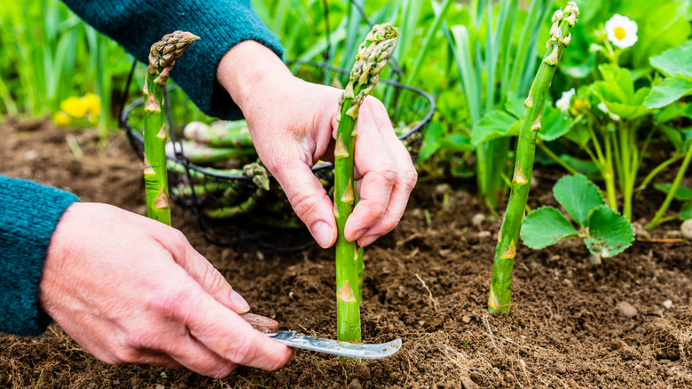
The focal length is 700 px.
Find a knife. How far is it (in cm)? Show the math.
Position in the image: (320, 342)
Edge pixels: (240, 315), (395, 353)
Apparent size = sqrt((395 - 240)**2 + (353 - 315)**2) = 160 px
Actual size ~ 8.2 cm
Distance = focal length * actual size / apparent size = 700 * 8.2 / 160 = 35.9 cm
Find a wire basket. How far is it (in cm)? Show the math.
Position in the image: (242, 187)
Edge pixels: (170, 190), (420, 134)
Apparent size = sqrt((420 - 170)**2 + (190 - 134)**2) = 256 px
Actual size ~ 20.8 cm
Distance = focal length * actual size / apparent size = 700 * 20.8 / 256 = 56.9 cm
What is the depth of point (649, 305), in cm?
45.6
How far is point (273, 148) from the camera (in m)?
0.396
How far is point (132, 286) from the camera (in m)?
0.325
